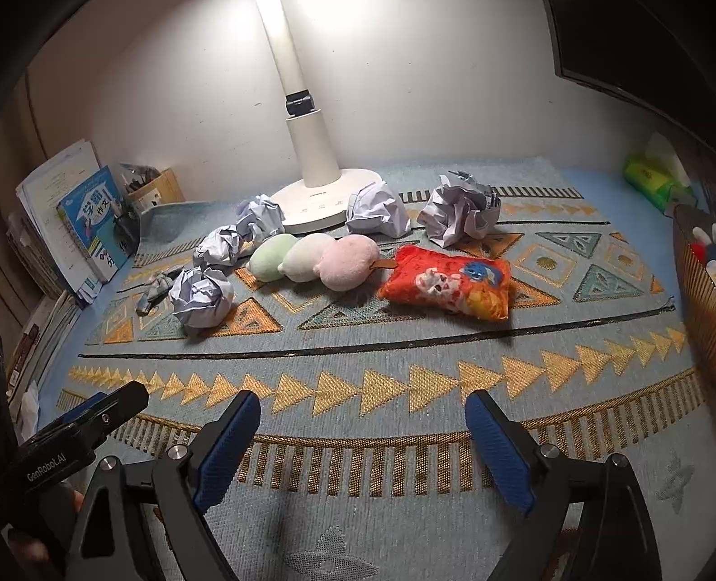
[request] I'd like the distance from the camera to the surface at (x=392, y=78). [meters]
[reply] The depth is 0.292 m.
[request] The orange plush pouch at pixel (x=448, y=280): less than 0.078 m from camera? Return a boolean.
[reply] False
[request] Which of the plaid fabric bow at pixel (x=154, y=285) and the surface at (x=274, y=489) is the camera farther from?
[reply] Farther: the plaid fabric bow at pixel (x=154, y=285)
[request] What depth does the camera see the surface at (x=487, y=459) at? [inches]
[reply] It's about 3.2 in away.
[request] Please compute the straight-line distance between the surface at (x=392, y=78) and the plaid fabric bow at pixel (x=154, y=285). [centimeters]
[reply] Just about 39.6 cm.
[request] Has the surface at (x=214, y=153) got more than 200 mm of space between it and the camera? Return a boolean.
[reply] True
